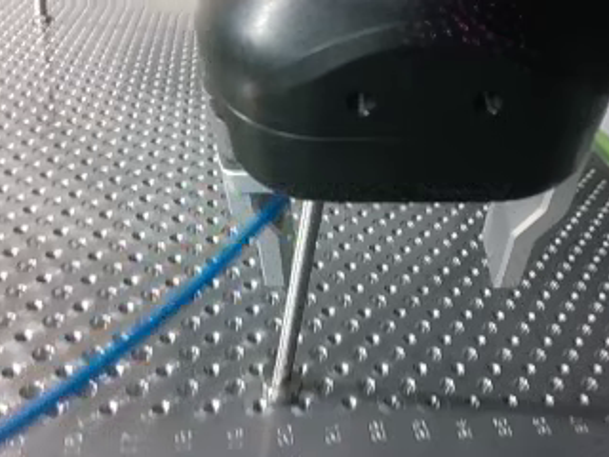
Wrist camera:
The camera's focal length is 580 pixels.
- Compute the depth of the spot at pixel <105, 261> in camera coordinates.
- About 0.31 metres.
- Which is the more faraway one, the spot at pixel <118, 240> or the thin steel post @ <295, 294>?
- The spot at pixel <118, 240>.
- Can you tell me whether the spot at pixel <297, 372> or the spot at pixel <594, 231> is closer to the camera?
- The spot at pixel <297, 372>.
